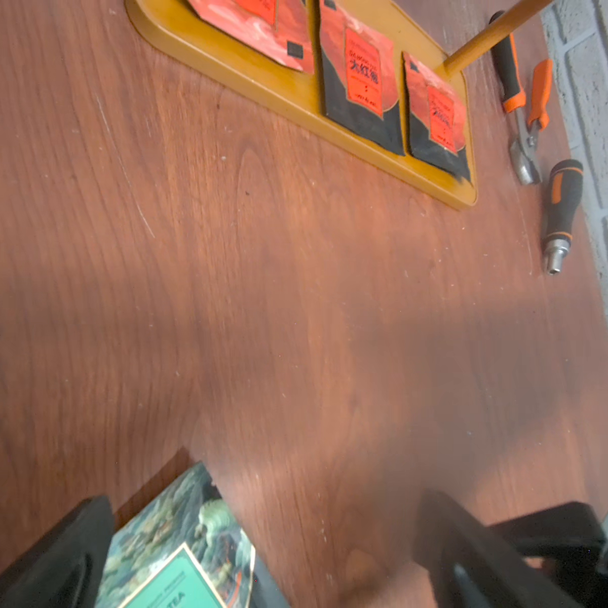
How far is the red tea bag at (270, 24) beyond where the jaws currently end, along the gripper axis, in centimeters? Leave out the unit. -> 17.2
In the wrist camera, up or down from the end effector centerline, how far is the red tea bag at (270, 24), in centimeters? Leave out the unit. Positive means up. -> +13.6
